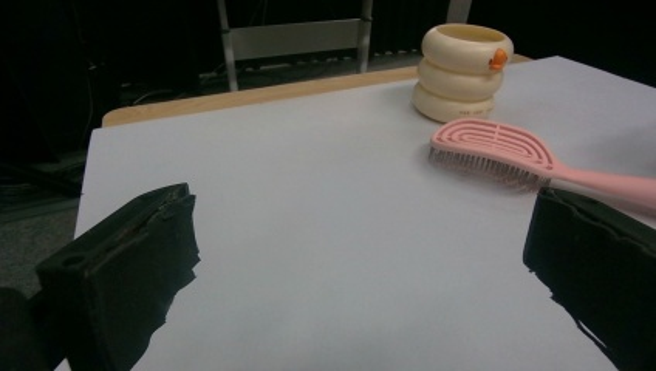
Q: From where this photo was taken, how far away is pixel 477,218?
a: 28.9 centimetres b: 16.4 centimetres
A: a: 28.9 centimetres
Q: camera to pixel 625,42 distance pls
a: 440.8 centimetres b: 91.8 centimetres c: 966.1 centimetres d: 201.1 centimetres
A: b: 91.8 centimetres
Q: Need depth of the pink brush at 503,150 from the camera.
a: 31.5 centimetres b: 14.5 centimetres
A: a: 31.5 centimetres
Q: Work out how far pixel 252,158 is from the camera's viewpoint.
a: 64.5 centimetres b: 35.0 centimetres
A: b: 35.0 centimetres
Q: What's the depth to pixel 563,279?
a: 14.6 centimetres b: 7.9 centimetres
A: b: 7.9 centimetres
Q: Is pixel 260,198 nearer to the point the photo was taken from than pixel 550,351?
a: Yes b: No
A: b: No
Q: Give me the range from the camera to pixel 341,272.
a: 5.5 centimetres b: 11.5 centimetres c: 2.6 centimetres d: 24.1 centimetres
A: d: 24.1 centimetres
